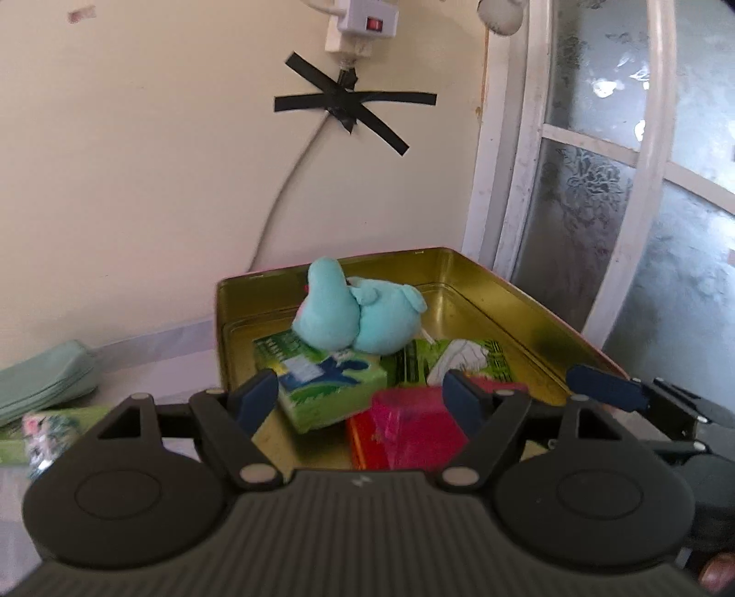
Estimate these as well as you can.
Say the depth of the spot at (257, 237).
Roughly 0.412 metres
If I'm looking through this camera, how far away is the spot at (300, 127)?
Roughly 0.373 metres
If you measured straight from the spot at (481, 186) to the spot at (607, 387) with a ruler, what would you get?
Roughly 0.466 metres
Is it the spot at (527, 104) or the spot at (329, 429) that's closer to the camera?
The spot at (329, 429)
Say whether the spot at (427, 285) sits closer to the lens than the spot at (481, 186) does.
Yes
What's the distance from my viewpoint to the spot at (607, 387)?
Roughly 0.166 metres
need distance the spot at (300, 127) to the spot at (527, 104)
Roughly 0.389 metres
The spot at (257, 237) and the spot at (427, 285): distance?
Roughly 0.241 metres
